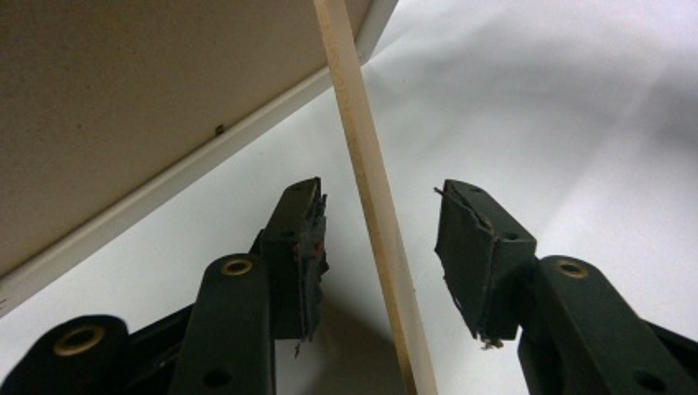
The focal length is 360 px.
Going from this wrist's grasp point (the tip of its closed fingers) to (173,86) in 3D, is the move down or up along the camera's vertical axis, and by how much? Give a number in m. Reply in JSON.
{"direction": "up", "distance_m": 0.047}

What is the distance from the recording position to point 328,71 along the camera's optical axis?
214 millimetres

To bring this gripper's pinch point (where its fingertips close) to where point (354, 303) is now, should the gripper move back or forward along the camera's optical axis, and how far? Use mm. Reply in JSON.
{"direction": "forward", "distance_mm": 40}

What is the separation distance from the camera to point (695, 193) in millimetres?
189

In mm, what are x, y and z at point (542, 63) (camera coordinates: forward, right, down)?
(252, 139, -95)

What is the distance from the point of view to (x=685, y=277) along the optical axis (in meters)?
0.163

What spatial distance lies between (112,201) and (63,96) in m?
0.065

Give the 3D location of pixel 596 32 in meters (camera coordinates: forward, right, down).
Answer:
(0.274, 0.194, -0.128)

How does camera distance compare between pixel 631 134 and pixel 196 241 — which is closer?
pixel 196 241

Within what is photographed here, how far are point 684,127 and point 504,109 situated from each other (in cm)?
10.8

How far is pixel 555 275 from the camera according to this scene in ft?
0.215

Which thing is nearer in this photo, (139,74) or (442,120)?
(139,74)

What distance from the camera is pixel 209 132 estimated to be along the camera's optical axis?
17.2 cm

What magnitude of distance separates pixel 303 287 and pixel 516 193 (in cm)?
15.0

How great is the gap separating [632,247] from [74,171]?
0.242 metres

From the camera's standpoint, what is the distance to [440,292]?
0.157 m

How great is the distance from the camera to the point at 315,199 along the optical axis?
96 mm

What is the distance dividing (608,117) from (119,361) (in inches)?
10.64

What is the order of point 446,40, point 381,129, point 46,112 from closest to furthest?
1. point 46,112
2. point 381,129
3. point 446,40

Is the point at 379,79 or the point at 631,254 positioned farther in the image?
the point at 379,79

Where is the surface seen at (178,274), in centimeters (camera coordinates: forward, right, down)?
(15.9, -7.6, 3.5)

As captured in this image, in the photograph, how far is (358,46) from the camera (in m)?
0.215

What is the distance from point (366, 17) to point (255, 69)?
72 mm

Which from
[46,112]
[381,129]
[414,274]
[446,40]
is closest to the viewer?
[46,112]

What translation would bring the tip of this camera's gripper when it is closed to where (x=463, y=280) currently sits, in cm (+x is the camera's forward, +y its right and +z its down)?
(-2.7, 1.7, 1.3)

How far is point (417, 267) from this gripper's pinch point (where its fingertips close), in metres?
0.060

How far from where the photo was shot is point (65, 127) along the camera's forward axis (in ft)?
0.356
